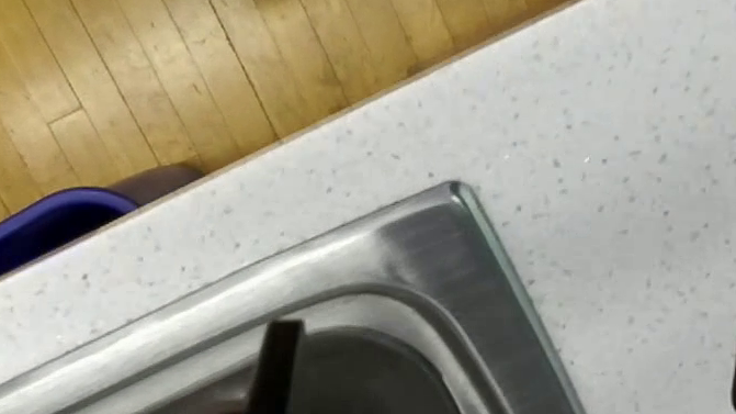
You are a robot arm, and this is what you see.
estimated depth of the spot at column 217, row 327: 0.333m
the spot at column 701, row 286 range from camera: 0.350m
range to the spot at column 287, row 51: 1.207m
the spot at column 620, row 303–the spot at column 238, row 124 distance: 0.935m
